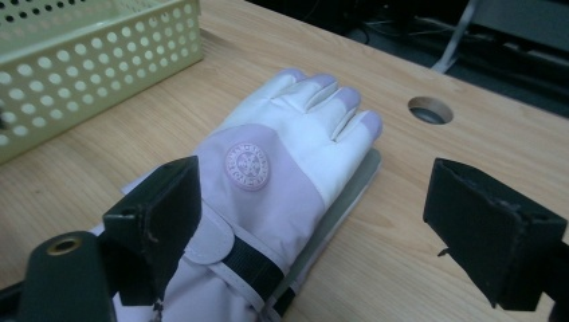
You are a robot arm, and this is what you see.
Question: Ignoring the half of the frame that the part of the pale green basket at pixel (89, 50) is missing from, which half remains to look at, left or right?
Answer: left

Question: Of the two sideways gaps around the pale green basket at pixel (89, 50), is the gap to the left border the smaller one?
Answer: yes

